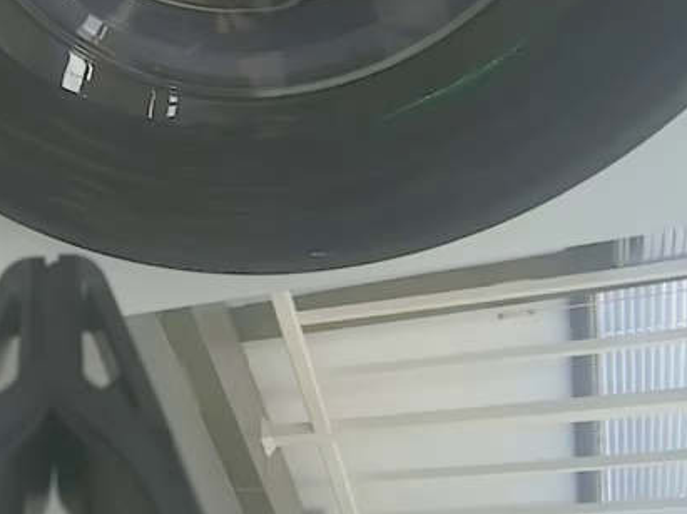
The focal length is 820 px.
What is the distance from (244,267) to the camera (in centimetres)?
44.7

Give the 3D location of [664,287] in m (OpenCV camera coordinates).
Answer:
(0.516, 0.043, 1.607)

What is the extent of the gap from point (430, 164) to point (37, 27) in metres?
0.203

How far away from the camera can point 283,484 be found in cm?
190.8

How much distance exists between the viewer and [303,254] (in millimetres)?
440

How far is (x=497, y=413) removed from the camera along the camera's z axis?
1.815 m

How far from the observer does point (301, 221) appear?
429 mm

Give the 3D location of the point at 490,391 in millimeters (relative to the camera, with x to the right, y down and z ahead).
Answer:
(269, 259, 1812)

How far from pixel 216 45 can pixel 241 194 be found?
78mm

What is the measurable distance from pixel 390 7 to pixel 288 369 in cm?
142.9

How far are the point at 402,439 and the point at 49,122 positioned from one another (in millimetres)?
1574

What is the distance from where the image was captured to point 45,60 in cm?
37.9

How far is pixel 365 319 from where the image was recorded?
168.8 cm

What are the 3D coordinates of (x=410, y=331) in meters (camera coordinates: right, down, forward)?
(0.116, 0.141, 1.710)

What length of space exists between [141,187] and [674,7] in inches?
9.65

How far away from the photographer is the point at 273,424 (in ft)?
6.141

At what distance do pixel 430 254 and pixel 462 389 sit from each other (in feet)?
4.418

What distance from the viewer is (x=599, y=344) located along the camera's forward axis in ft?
5.553
